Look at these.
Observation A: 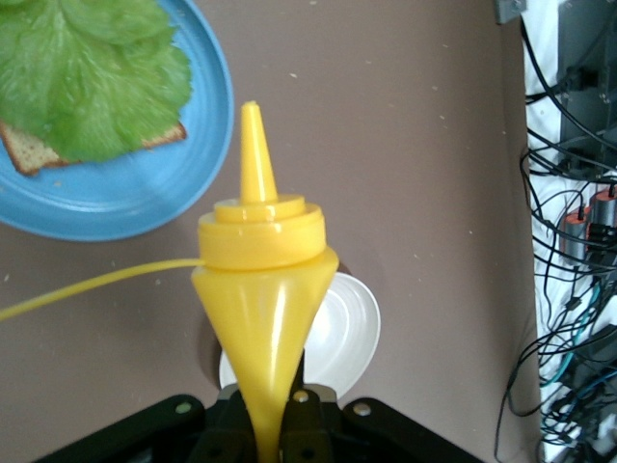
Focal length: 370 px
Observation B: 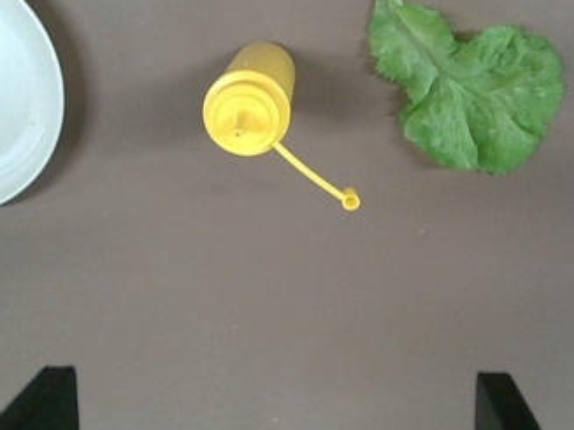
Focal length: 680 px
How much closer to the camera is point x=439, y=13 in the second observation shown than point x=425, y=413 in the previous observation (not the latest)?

15.1cm

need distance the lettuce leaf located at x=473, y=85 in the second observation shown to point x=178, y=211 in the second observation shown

24.6cm

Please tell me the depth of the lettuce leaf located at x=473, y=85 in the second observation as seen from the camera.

48.4cm

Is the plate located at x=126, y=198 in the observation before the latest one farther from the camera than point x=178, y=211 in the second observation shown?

nope

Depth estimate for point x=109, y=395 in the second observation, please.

60.9cm

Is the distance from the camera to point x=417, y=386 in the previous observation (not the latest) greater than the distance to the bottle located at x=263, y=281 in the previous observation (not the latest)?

yep

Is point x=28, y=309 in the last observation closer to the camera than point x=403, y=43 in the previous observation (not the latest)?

nope

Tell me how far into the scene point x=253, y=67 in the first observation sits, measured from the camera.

31.4cm

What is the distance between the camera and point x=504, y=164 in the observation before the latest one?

50.3cm

